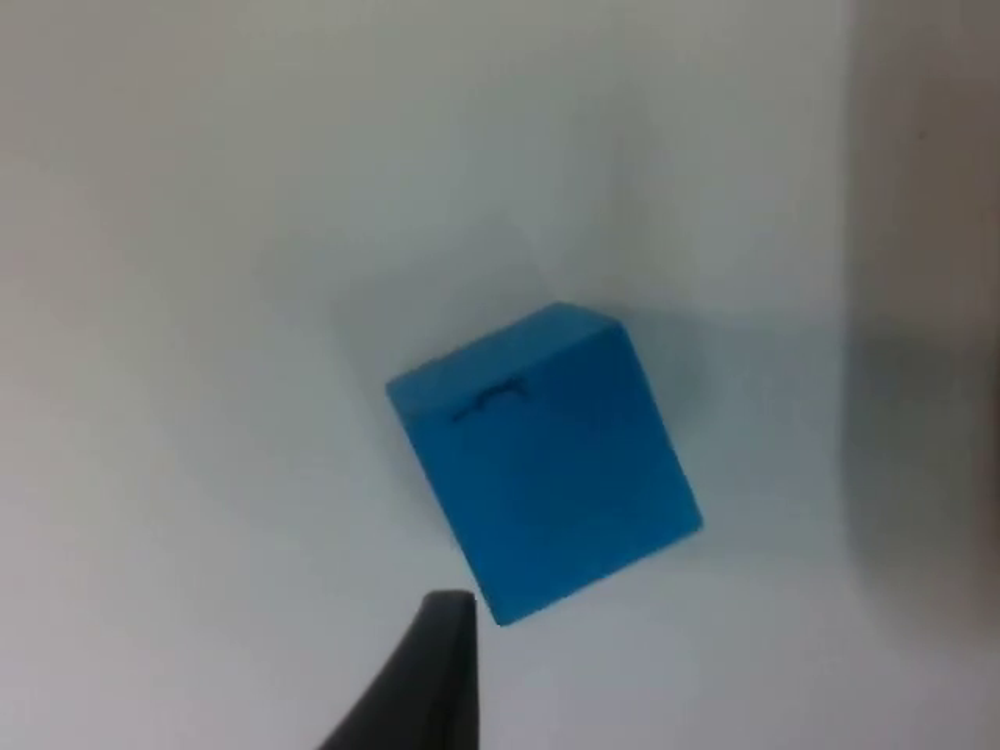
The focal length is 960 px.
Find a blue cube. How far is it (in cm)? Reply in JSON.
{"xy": [536, 430], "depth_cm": 19.8}
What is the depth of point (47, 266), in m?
0.219
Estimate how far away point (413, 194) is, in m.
0.232
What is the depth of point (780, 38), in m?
0.244
